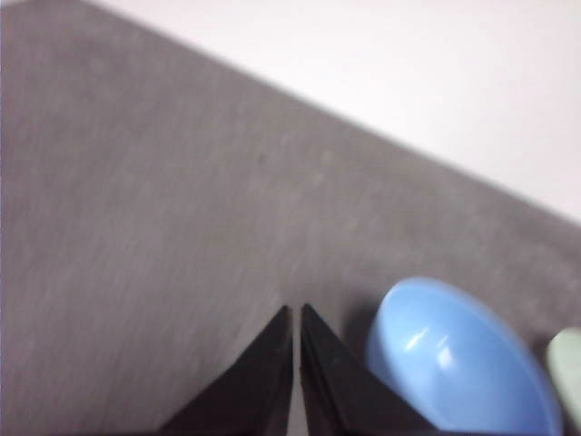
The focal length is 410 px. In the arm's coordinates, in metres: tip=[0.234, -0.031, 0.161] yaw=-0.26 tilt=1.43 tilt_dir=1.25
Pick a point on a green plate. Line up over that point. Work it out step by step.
Green plate: pixel (568, 360)
Going straight down, the gripper lands: below the picture
Error right in the picture ≈ 0.362 m
Error up in the picture ≈ 0.211 m
Picture right, in the arm's axes = (cos(yaw), sin(yaw)) = (cos(-0.26), sin(-0.26)) = (0.966, -0.257)
Picture up, in the arm's axes = (-sin(yaw), cos(yaw)) = (0.257, 0.966)
Move = error right × picture right + error up × picture up = 0.362 × (0.966, -0.257) + 0.211 × (0.257, 0.966) = (0.404, 0.111) m
Target = tip + move = (0.234, -0.031) + (0.404, 0.111) = (0.638, 0.080) m
Distance to move = √(0.404² + 0.111²) = 0.419 m
Already lined up (within 0.02 m)? 0.419 ≥ 0.02, so no
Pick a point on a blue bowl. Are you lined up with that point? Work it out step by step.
Blue bowl: pixel (462, 360)
Going straight down, the gripper lands: below the picture
Error right in the picture ≈ 0.195 m
Error up in the picture ≈ 0.144 m
Picture right, in the arm's axes = (cos(yaw), sin(yaw)) = (cos(-0.26), sin(-0.26)) = (0.966, -0.257)
Picture up, in the arm's axes = (-sin(yaw), cos(yaw)) = (0.257, 0.966)
Move = error right × picture right + error up × picture up = 0.195 × (0.966, -0.257) + 0.144 × (0.257, 0.966) = (0.225, 0.089) m
Target = tip + move = (0.234, -0.031) + (0.225, 0.089) = (0.459, 0.058) m
Distance to move = √(0.225² + 0.089²) = 0.242 m
Lined up (within 0.02 m)? 0.242 ≥ 0.02, so no
